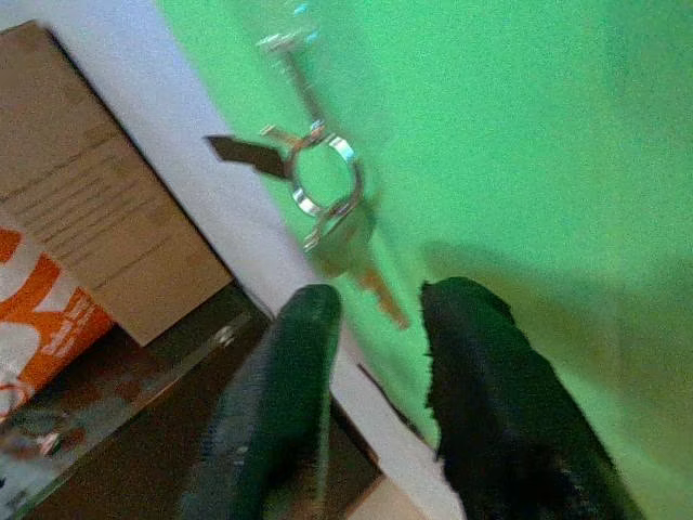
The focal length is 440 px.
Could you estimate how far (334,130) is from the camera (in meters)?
0.112

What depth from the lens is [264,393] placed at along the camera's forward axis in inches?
2.49

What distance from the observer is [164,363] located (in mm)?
571

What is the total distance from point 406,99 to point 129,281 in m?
0.569

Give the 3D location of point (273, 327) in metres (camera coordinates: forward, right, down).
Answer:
(0.078, -0.013, 0.013)

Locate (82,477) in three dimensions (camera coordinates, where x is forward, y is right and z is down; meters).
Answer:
(0.522, -0.316, 0.264)

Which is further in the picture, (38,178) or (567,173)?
(38,178)

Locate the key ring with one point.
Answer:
(325,179)

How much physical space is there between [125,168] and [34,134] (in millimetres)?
94

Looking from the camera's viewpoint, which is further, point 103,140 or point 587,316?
point 103,140

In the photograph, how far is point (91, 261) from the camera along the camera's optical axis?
1.771 feet

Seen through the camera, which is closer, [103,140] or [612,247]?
[612,247]

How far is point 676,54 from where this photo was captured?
0.049 meters

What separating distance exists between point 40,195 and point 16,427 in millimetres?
345

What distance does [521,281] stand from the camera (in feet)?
0.306

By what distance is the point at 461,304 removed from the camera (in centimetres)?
8.8

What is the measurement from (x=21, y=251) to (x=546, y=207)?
27.08 inches

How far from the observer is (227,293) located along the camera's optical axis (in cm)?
62.2
